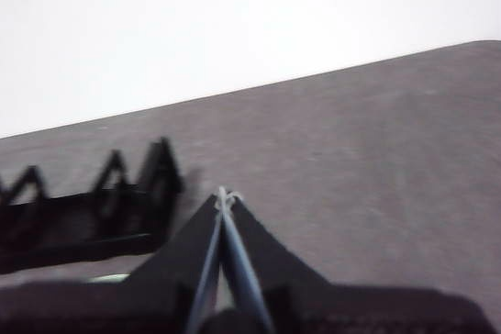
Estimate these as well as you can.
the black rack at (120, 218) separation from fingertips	392 millimetres.
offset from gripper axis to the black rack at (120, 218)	125 millimetres to the left, 212 millimetres down.
